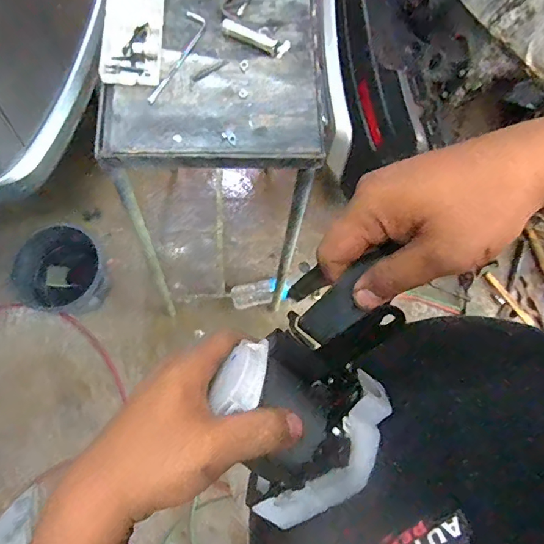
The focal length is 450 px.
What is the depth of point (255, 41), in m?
0.679
